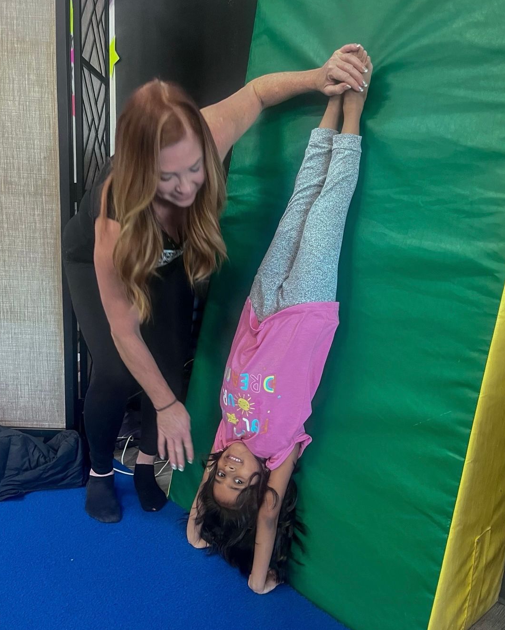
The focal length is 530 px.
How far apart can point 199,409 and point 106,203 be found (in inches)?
26.9

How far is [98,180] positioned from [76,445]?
96 centimetres

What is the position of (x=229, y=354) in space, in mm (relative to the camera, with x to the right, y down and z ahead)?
(-60, 104, 1397)

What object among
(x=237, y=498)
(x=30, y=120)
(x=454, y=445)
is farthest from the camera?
(x=30, y=120)

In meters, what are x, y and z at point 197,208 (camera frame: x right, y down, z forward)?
(-0.13, -0.25, 1.25)

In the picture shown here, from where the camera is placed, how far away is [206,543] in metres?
1.48

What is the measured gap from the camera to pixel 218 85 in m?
1.69

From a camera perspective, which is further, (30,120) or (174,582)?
(30,120)

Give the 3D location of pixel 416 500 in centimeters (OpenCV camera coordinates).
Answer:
(33, 38, 108)

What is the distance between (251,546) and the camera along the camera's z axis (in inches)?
52.8

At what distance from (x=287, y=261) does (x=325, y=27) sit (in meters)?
0.54

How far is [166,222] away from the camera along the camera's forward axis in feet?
4.18

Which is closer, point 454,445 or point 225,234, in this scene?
point 454,445

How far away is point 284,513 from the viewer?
1309mm

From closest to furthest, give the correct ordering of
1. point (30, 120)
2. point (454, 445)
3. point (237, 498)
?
point (454, 445) < point (237, 498) < point (30, 120)

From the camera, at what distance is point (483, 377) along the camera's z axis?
0.99 metres

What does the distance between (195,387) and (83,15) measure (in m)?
1.19

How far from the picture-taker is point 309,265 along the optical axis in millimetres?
1149

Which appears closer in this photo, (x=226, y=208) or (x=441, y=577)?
(x=441, y=577)

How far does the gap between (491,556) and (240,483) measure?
60 centimetres

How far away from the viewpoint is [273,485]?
1.28 meters

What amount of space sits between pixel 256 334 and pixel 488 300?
53 cm

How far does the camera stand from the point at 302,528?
4.31 feet
